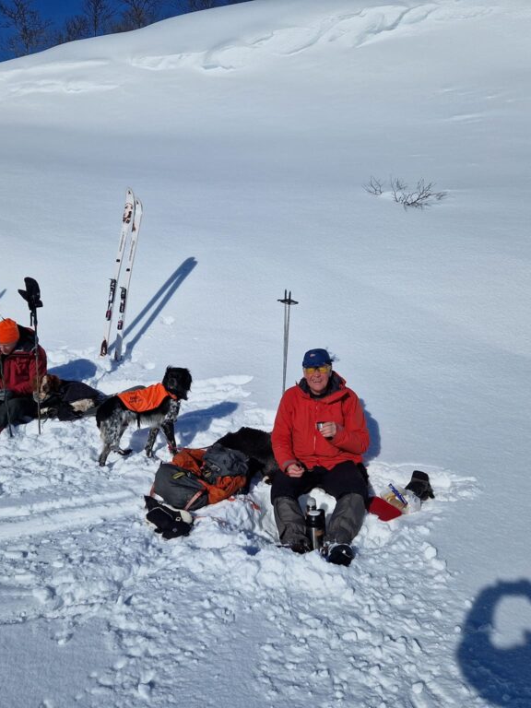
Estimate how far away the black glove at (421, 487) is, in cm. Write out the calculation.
Opposite edges: (410, 478), (434, 496)
True size ≈ 23.7 cm
Apparent size = √((434 − 410)² + (496 − 478)²) = 30 px
Focal length ≈ 520 px
Depth = focal length × true size ÷ apparent size = 520 × 23.7 ÷ 30 = 410.8 cm
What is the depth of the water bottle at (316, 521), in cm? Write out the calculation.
Opposite edges: (315, 498), (315, 550)
True size ≈ 36.6 cm
Apparent size = 550 − 498 = 52 px
Depth = focal length × true size ÷ apparent size = 520 × 36.6 ÷ 52 = 366.0 cm
